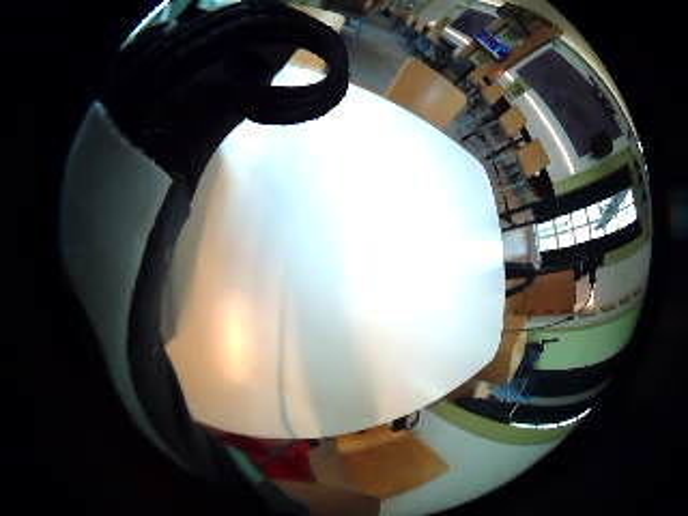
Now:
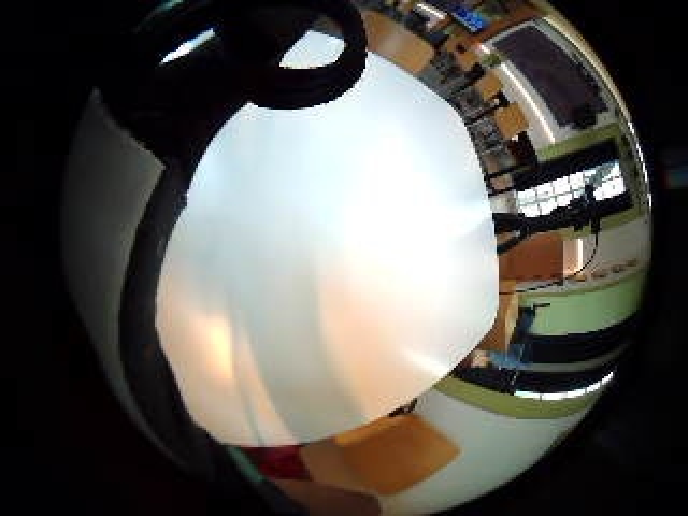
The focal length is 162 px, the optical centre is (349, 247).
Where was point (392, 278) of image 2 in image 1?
[418, 324]
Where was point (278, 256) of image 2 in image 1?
[352, 311]
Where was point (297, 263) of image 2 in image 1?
[363, 315]
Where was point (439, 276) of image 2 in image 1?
[451, 322]
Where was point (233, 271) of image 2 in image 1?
[323, 319]
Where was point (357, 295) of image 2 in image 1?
[396, 335]
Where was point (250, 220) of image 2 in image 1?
[336, 287]
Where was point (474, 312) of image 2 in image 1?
[477, 349]
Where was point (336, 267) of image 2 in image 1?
[385, 318]
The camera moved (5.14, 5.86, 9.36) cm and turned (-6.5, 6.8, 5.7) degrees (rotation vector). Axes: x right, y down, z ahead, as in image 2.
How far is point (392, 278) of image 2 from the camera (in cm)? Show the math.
Match in image 1: (418, 324)
Lens distortion: too large to triangulate
Depth by eye: about 19.6 cm
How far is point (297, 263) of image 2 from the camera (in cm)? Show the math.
Match in image 1: (363, 315)
Lens distortion: small
With the camera's turn undone = (363, 315) rotated by (6.5, -6.8, -5.7) degrees = (349, 293)
Disparity in x = 349 - 297 = 52 px
Pixels from centre = 349 - 349 = 0 px
Depth = (focal length * move right - pixels from centre * move ahead) / disparity = (162 * 5.14 - 0 * 9.36) / 52 = (832.68 - 0) / 52 = 832.68 / 52 = 16.0 cm
